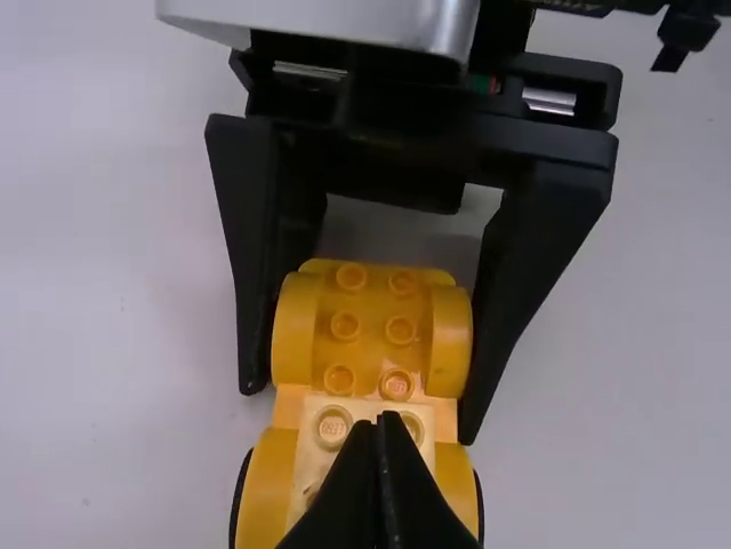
Of the spot at pixel (392, 38) and the spot at pixel (471, 244), the one farther from the camera is the spot at pixel (471, 244).
The camera is separated from the smooth silver-grey housing at (326, 18) by seventy-one millimetres.
The distance from the camera to the spot at pixel (10, 383) is one hundred thirty-nine millimetres.
The distance between the lens and the spot at pixel (200, 170) is one hundred eighty-six millimetres.
From the lens, the spot at pixel (98, 356) is about one hundred forty-six millimetres away.
Relative to the camera, the spot at pixel (439, 360) sits at a depth of one hundred twenty-two millimetres.
